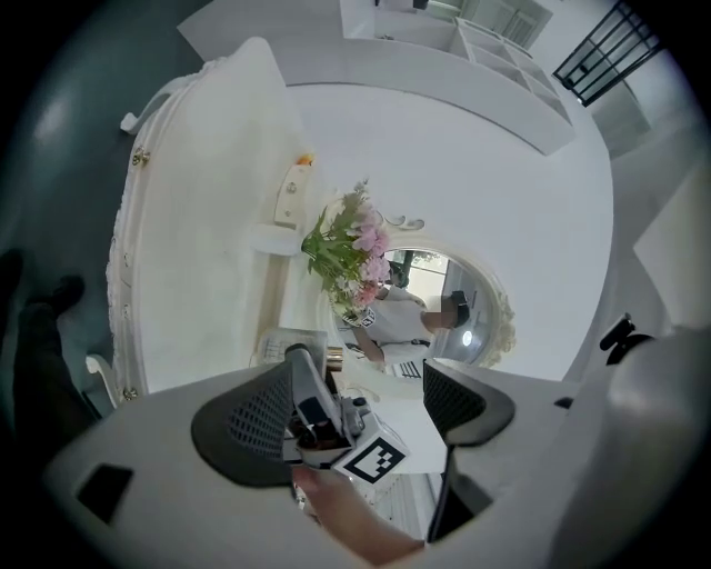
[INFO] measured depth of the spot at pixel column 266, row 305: 43.9 centimetres
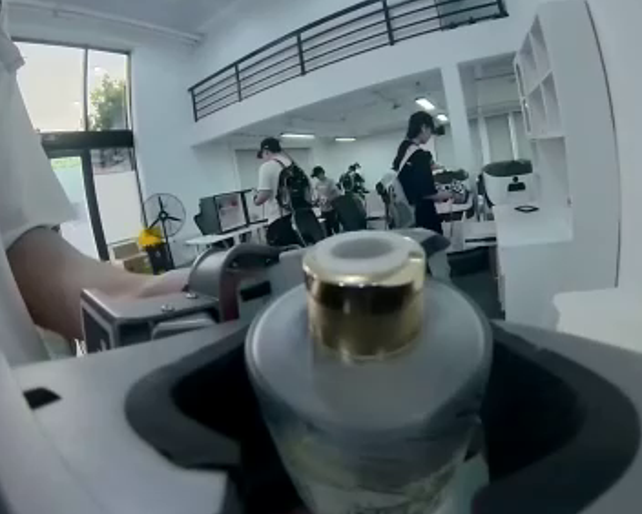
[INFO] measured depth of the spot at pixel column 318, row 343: 8.6 centimetres
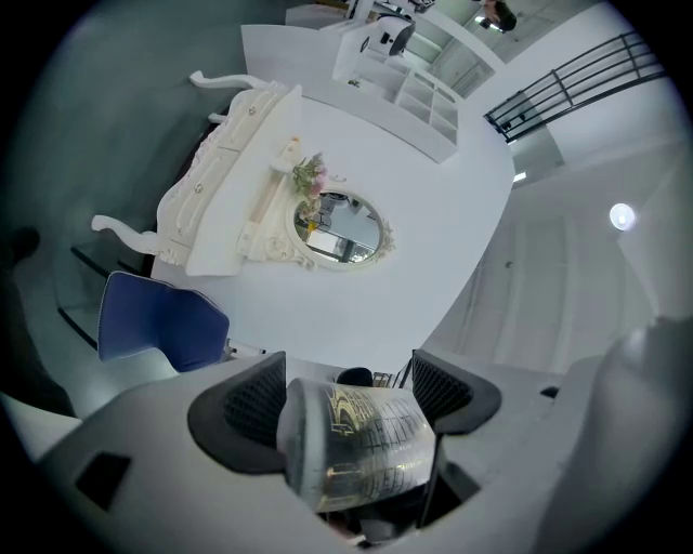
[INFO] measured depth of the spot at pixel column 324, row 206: 101.8 centimetres
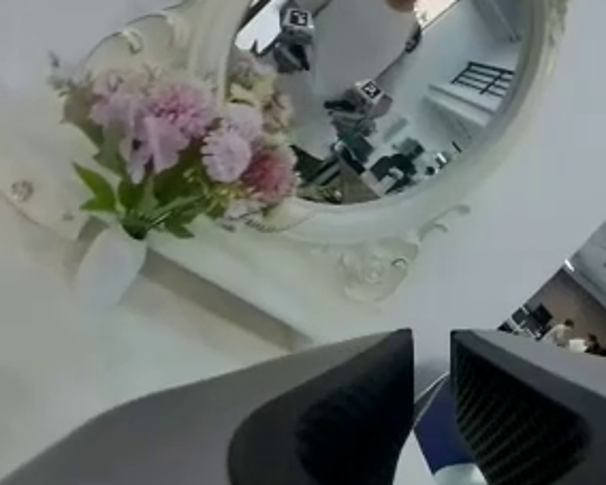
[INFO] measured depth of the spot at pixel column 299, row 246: 57.7 centimetres
